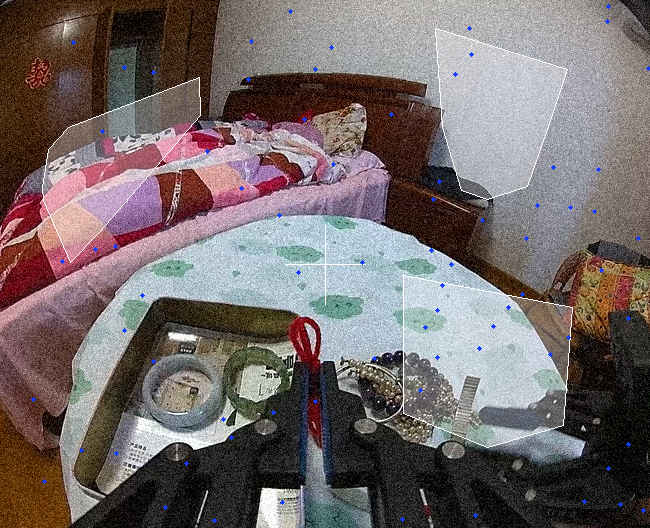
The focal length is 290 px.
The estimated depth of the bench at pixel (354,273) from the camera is 408 millimeters.
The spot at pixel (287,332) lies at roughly 282 millimeters from the camera.
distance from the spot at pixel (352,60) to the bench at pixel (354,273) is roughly 2047 millimeters
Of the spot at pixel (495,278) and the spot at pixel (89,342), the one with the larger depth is the spot at pixel (495,278).
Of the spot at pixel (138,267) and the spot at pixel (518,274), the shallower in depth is the spot at pixel (138,267).
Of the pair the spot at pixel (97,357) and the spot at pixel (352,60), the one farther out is the spot at pixel (352,60).
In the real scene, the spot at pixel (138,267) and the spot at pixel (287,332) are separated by 604 millimeters, point to point.
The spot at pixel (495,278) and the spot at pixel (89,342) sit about 1988 millimeters from each other.
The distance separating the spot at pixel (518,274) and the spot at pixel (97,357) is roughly 2006 millimeters.
